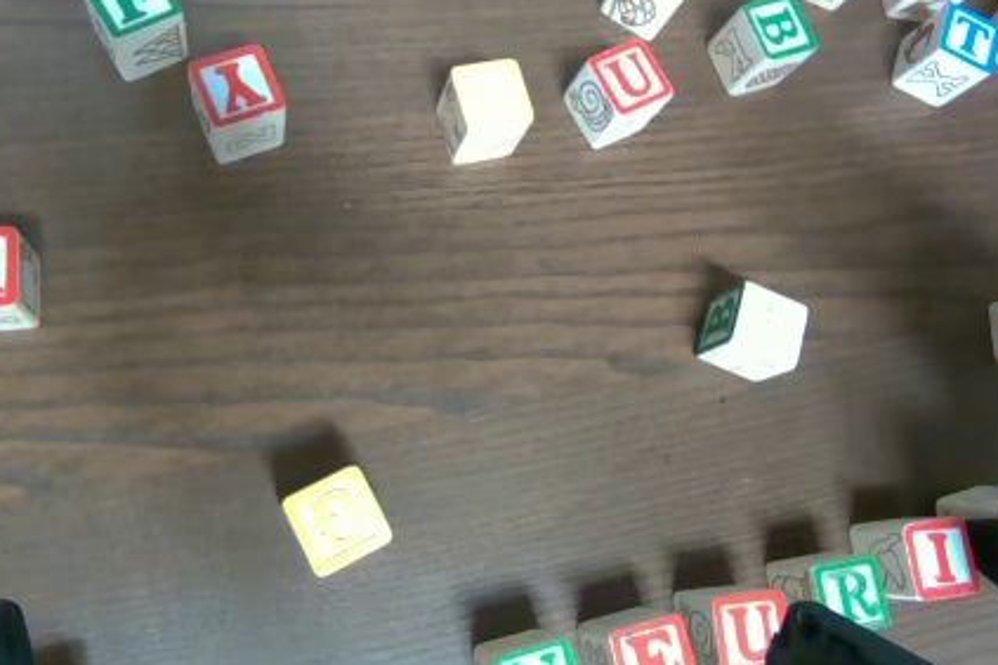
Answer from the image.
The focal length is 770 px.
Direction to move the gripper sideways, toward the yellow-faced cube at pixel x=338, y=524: left.
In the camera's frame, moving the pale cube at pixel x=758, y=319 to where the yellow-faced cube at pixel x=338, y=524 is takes 16.9 cm to the left, 7.5 cm down and 4.5 cm back.
